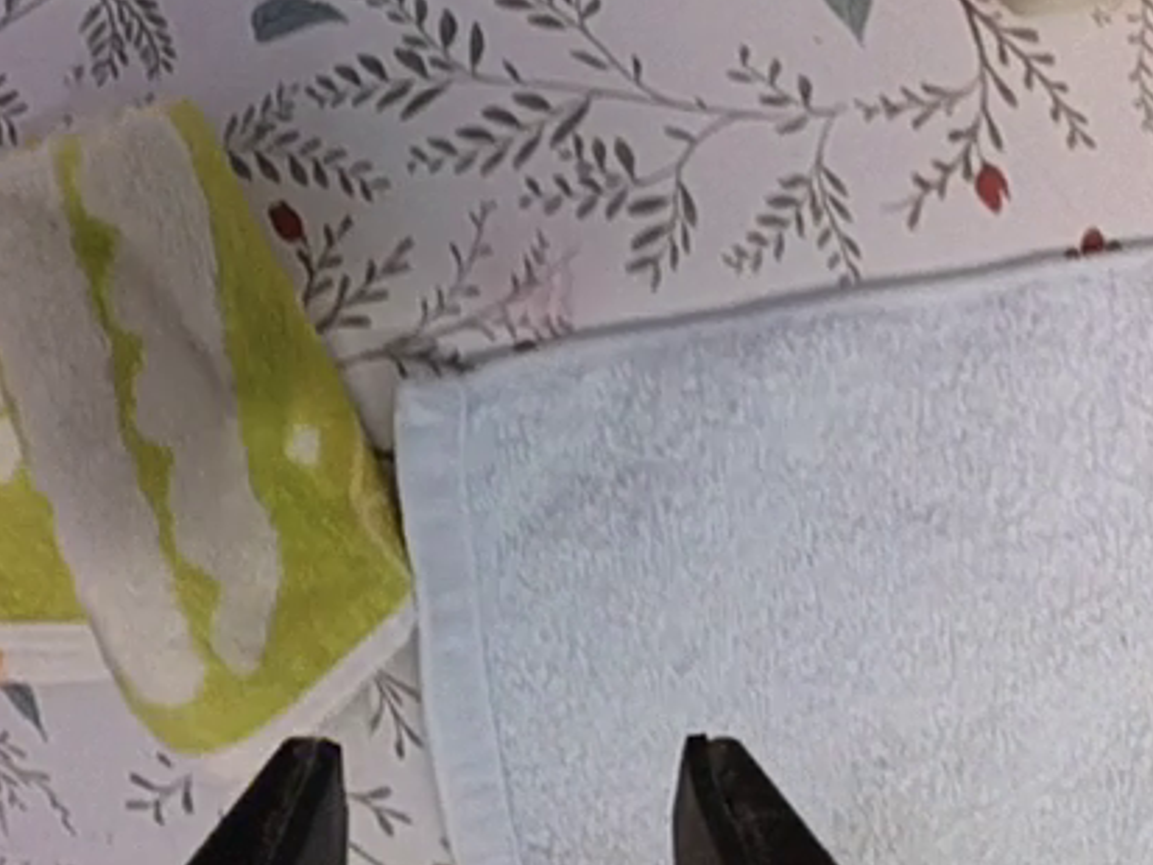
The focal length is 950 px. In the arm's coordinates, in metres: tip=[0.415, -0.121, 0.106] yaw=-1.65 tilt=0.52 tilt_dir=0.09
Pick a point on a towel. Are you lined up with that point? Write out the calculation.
Towel: pixel (140, 492)
Where the gripper would land: (557, 576)
Offset right in the picture ≈ -0.069 m
Offset up in the picture ≈ 0.023 m
Picture right, in the arm's axes = (cos(yaw), sin(yaw)) = (cos(-1.65), sin(-1.65)) = (-0.079, -0.997)
Picture up, in the arm's axes = (-sin(yaw), cos(yaw)) = (0.997, -0.079)
Move = offset right × picture right + offset up × picture up = -0.069 × (-0.079, -0.997) + 0.023 × (0.997, -0.079) = (0.028, 0.067) m
New position = tip + move = (0.415, -0.121) + (0.028, 0.067) = (0.443, -0.054) m
Length of the move = √(0.028² + 0.067²) = 0.073 m
Lined up (within 0.02 m)? 0.073 ≥ 0.02, so no
